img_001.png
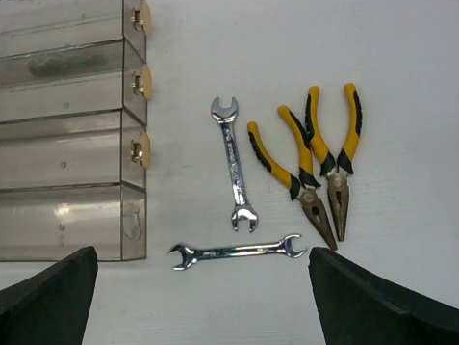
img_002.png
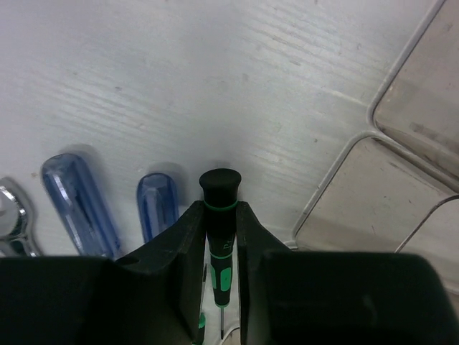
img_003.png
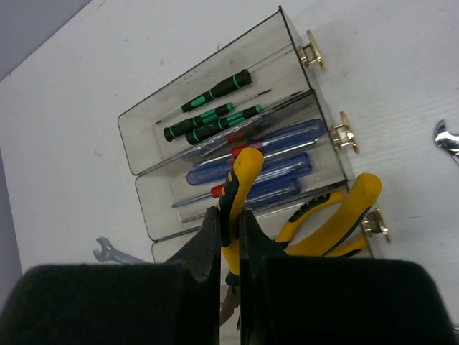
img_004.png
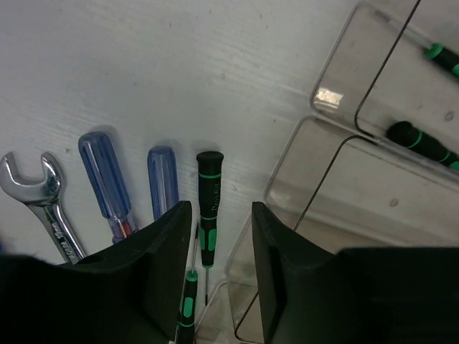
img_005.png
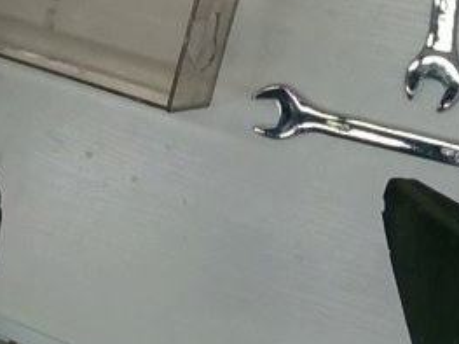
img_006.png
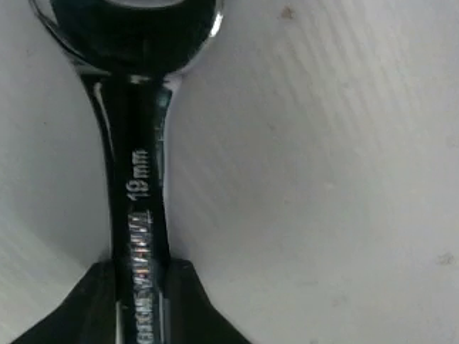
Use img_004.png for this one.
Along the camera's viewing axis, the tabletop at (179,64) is 175 millimetres out.
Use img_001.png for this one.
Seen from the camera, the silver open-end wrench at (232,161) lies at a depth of 424 millimetres.
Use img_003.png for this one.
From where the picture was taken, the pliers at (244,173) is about 124 millimetres away.
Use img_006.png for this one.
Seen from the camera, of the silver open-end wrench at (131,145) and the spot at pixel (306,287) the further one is the spot at pixel (306,287).
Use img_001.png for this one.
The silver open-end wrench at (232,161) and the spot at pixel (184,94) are 100 millimetres apart.
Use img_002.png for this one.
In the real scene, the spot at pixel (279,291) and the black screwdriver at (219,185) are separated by 96 millimetres, point to point.
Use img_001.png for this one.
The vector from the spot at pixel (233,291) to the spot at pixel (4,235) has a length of 297 millimetres.
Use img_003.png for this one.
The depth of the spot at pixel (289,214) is 302 millimetres.
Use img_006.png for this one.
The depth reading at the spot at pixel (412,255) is 153 millimetres.
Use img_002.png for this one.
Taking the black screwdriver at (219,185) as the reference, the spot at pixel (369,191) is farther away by 30 millimetres.
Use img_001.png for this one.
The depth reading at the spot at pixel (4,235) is 453 millimetres.
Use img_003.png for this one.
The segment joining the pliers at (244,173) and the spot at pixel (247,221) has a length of 22 millimetres.
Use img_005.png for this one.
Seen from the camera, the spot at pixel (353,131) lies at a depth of 358 millimetres.
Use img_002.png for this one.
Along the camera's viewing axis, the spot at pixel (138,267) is 41 millimetres out.
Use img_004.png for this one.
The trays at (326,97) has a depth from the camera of 194 millimetres.
